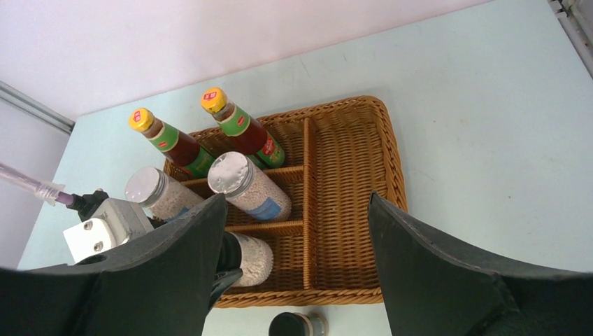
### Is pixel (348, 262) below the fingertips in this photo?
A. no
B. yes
B

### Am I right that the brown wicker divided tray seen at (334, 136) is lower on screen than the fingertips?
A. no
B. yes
A

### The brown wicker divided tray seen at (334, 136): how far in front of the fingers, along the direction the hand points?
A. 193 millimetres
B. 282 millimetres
B

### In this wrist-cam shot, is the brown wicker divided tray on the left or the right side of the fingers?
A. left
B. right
B

